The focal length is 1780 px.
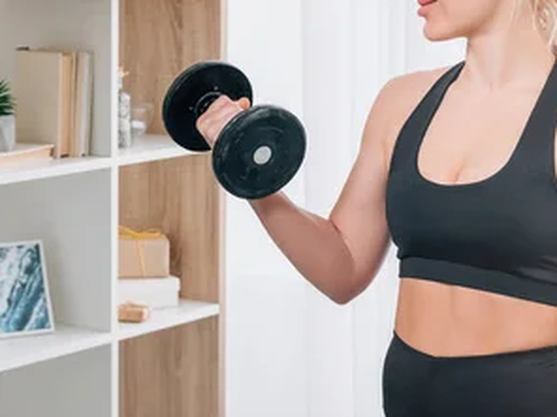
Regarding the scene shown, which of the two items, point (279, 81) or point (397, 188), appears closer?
point (397, 188)

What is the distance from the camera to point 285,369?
13.9 feet

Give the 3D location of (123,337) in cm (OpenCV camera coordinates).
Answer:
(-29, 24, 336)

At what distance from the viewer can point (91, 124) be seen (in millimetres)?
3315

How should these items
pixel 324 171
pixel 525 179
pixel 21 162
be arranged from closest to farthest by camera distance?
pixel 525 179
pixel 21 162
pixel 324 171

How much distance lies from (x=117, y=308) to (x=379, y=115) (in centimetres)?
112

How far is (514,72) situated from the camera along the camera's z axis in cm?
230

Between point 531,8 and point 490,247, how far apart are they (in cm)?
32

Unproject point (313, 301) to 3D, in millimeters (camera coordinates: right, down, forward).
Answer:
(73, 196, 3735)

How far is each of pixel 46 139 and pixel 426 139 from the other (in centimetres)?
113

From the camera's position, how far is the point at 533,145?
2210 millimetres

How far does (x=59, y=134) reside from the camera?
10.7 feet

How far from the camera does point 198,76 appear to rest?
2371mm

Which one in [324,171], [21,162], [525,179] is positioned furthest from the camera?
[324,171]

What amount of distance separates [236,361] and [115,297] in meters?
0.95

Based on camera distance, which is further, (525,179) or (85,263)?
(85,263)

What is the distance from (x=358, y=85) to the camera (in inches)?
144

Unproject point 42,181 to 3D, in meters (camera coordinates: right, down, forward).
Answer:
(-0.45, -0.05, 3.39)

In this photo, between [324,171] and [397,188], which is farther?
[324,171]

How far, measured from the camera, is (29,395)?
3.53m

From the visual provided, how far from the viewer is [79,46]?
3289 mm

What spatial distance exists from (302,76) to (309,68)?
0.78 ft

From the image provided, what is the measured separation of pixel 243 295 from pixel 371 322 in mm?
629
